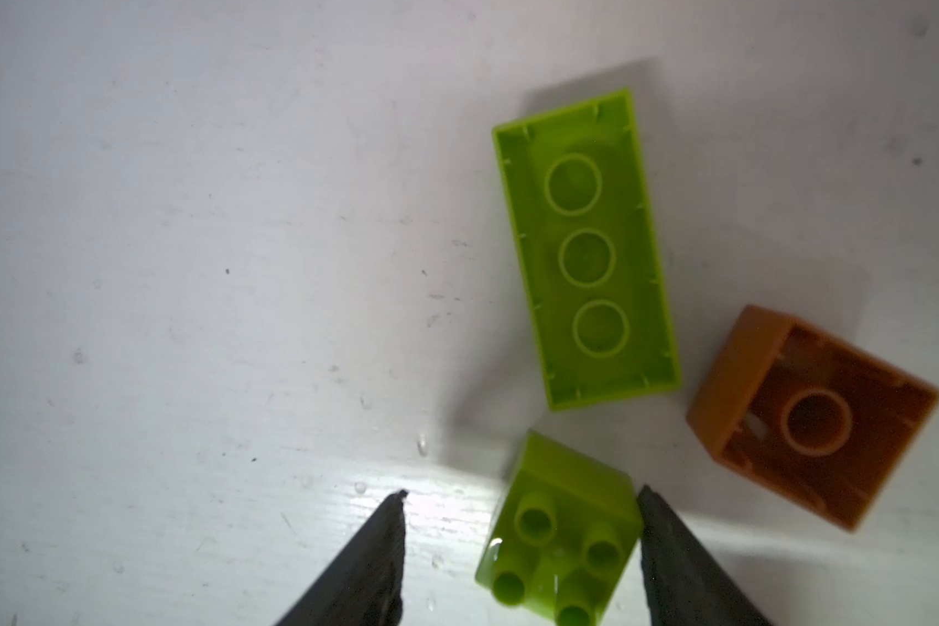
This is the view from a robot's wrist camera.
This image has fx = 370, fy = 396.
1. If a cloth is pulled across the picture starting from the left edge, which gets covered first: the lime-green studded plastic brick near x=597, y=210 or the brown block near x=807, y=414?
the lime-green studded plastic brick
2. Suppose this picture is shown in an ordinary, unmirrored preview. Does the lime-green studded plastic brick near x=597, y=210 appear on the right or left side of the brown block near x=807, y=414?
left
